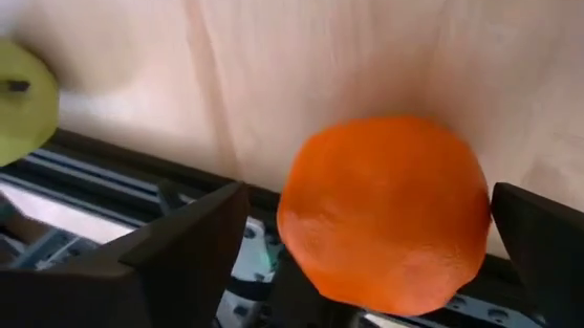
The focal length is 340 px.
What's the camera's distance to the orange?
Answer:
about 9.8 cm
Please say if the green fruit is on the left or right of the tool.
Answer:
left
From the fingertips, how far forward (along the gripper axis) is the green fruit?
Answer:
about 7.1 cm
